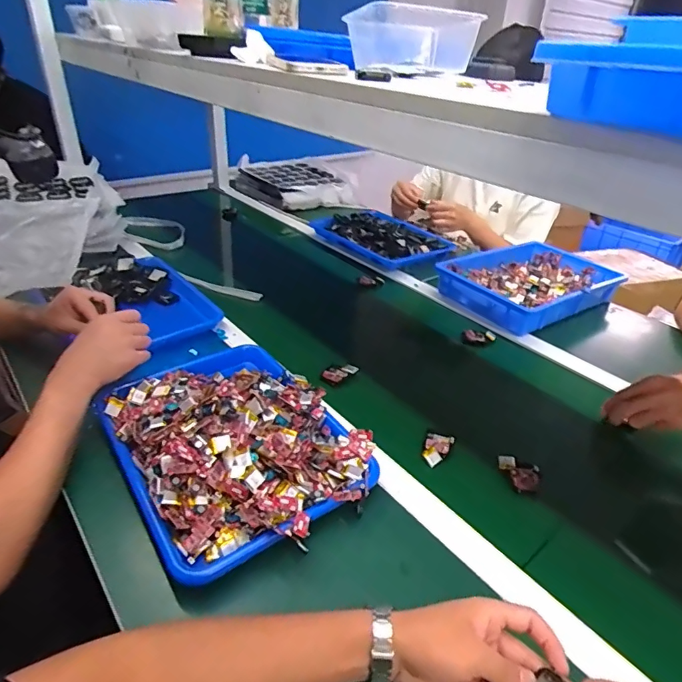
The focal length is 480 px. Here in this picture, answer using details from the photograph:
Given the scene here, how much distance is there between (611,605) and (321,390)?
1.316ft

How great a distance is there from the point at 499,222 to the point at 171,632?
3.859 ft

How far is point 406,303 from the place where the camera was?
115.4cm

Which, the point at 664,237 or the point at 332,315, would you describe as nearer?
the point at 332,315

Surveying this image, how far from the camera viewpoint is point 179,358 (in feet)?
2.545

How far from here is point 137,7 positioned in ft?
2.474

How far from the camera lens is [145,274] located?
3.067 ft

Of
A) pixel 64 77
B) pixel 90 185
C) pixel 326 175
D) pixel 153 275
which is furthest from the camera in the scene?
pixel 326 175

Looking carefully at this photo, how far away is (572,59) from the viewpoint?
0.964 ft

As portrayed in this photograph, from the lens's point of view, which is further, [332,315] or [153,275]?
[332,315]

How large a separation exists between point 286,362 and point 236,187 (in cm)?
83.0

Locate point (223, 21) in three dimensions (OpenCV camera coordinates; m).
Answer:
(-0.176, -0.478, 0.711)

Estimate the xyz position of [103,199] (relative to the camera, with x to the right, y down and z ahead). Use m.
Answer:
(-0.527, -0.312, 1.052)

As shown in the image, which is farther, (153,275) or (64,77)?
(64,77)

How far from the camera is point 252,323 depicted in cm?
86.1

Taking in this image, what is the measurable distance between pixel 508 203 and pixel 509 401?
1.691 feet

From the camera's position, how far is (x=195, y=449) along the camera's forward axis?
0.519 meters

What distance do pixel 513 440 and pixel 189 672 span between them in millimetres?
1029

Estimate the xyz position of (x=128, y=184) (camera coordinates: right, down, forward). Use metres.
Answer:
(-0.792, -0.583, 1.770)

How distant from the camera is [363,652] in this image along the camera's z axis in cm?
36.8

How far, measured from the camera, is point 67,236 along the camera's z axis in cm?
91.7

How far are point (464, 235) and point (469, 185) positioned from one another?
0.607 feet

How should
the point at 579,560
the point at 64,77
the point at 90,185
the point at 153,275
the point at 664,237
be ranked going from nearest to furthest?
the point at 579,560, the point at 153,275, the point at 90,185, the point at 64,77, the point at 664,237
